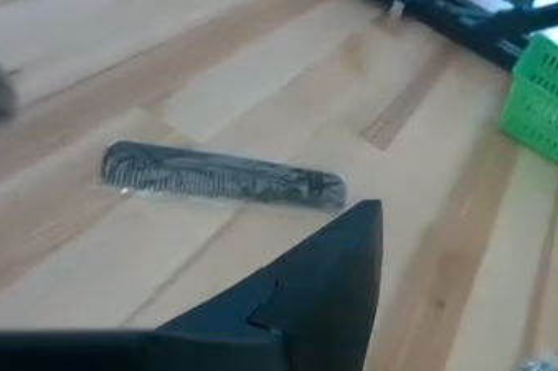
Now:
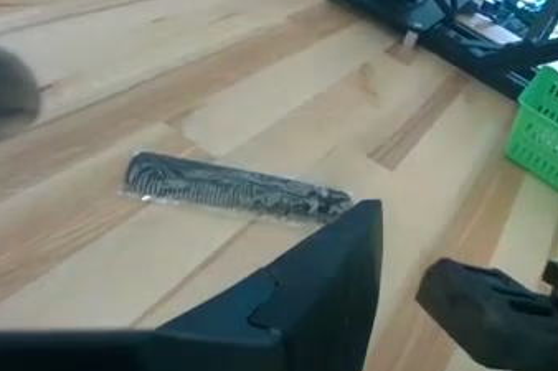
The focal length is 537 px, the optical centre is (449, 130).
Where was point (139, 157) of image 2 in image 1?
[115, 146]
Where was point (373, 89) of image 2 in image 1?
[360, 64]
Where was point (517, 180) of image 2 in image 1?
[513, 153]
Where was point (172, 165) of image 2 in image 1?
[152, 154]
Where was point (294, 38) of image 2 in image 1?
[276, 11]
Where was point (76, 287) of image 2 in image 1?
[54, 293]
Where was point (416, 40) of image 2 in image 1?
[403, 10]
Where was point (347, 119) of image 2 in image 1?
[335, 96]
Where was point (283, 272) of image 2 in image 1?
on the gripper
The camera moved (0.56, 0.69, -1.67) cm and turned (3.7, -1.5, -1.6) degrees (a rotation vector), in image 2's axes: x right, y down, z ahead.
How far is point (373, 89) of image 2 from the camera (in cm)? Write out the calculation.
Same point in image 1: (360, 64)
Lens distortion: small
Without the rotation = (360, 64) rotated by (-3.7, 1.5, 1.6) degrees = (376, 97)
Parallax in y = 97 - 89 = 8 px, too small to triangulate
Depth: about 47.3 cm
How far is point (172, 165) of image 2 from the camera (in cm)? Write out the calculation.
Same point in image 1: (152, 154)
Lens distortion: small
Without the rotation = (152, 154) rotated by (-3.7, 1.5, 1.6) degrees = (168, 180)
Parallax in y = 180 - 165 = 15 px
Pixels from centre = 180 - 130 = 50 px
Depth = (focal length * move down - pixels from centre * move ahead) / parallax = (537 * 0.69 - 50 * (-1.67)) / 15 = (370.53 - (-83.5)) / 15 = 454.03 / 15 = 30.3 cm
